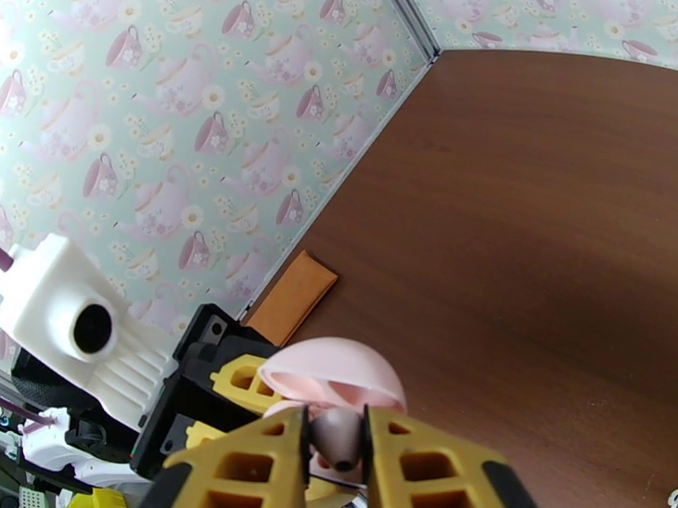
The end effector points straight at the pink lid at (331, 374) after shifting 0.5cm to the left and 0.9cm up.
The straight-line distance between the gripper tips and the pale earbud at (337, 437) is 1.1cm.
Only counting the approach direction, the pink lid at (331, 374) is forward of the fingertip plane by 1.0cm.
